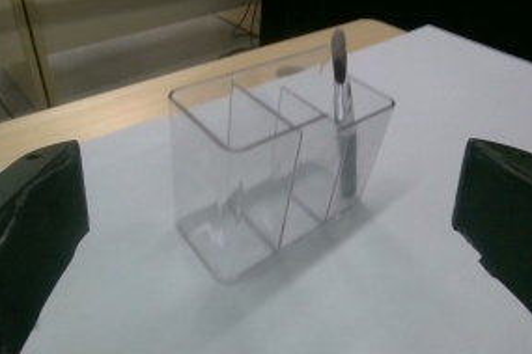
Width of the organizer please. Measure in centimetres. 13.2 cm, roughly.
